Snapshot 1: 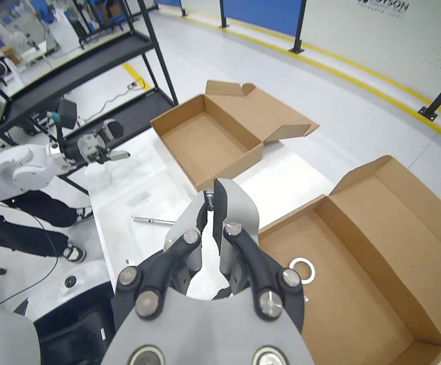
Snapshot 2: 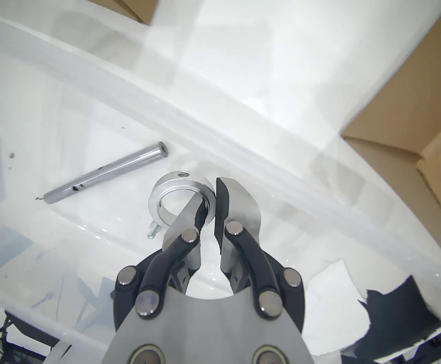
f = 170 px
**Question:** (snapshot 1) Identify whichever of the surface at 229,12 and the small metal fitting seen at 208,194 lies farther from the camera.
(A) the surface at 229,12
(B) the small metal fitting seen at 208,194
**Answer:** (A)

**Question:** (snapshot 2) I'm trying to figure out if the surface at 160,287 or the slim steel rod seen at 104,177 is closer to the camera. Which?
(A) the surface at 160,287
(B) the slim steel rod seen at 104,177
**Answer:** (A)

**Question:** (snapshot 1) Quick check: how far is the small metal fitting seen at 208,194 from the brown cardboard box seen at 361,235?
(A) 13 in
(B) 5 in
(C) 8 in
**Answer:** (A)

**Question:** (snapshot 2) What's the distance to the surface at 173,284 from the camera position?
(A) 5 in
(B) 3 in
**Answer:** (B)

